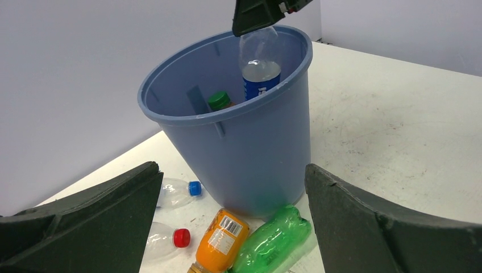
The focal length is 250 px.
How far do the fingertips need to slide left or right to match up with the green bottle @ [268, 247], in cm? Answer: right 4.8 centimeters
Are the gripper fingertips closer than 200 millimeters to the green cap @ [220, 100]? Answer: no
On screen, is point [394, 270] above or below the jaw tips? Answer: below
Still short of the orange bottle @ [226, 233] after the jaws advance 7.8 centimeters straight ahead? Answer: no
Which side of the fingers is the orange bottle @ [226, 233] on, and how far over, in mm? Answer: left 16 millimeters
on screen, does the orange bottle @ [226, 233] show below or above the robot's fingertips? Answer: below
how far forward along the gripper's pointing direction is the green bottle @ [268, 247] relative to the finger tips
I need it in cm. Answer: 2.8 centimeters
